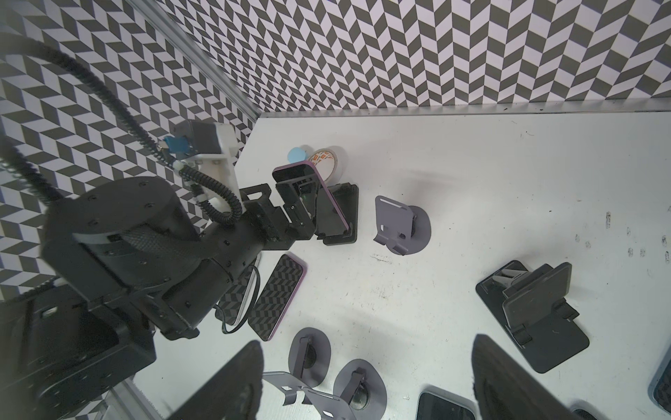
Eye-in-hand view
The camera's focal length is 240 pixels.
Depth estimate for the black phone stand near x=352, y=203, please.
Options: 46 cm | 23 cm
46 cm
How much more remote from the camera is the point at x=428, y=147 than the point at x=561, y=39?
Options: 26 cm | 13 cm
13 cm
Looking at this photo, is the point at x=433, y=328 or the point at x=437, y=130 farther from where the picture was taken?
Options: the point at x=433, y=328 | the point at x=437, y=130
the point at x=437, y=130
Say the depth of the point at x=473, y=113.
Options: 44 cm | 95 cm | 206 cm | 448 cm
44 cm
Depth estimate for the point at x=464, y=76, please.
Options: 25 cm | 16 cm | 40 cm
40 cm
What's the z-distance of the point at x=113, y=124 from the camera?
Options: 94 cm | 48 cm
48 cm
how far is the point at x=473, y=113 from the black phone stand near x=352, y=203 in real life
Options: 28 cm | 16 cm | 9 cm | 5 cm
28 cm
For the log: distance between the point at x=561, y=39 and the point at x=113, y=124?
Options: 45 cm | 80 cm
80 cm
